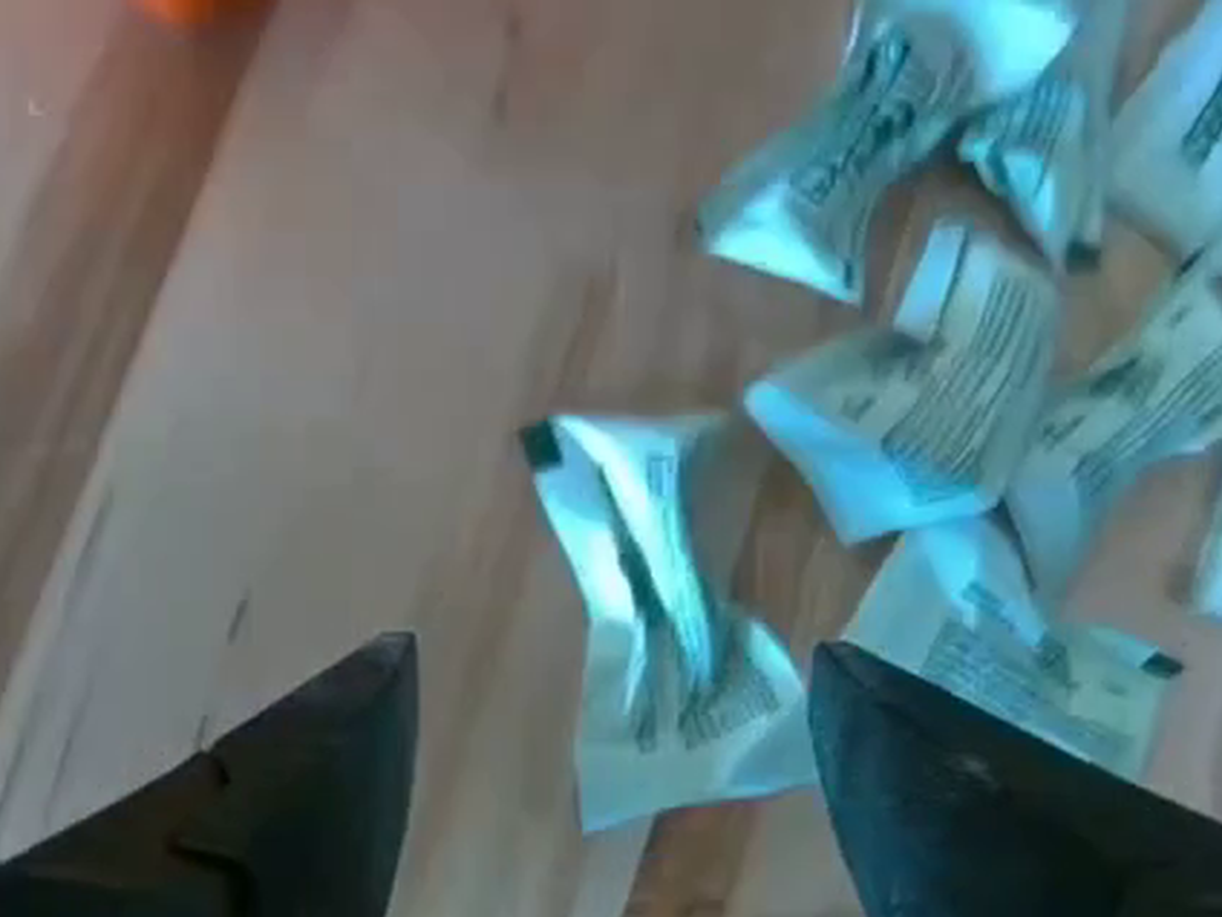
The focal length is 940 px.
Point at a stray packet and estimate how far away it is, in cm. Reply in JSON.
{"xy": [897, 413], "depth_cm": 13.1}
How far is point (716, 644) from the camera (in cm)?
13.1
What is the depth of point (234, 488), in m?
0.123
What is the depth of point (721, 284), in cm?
13.9
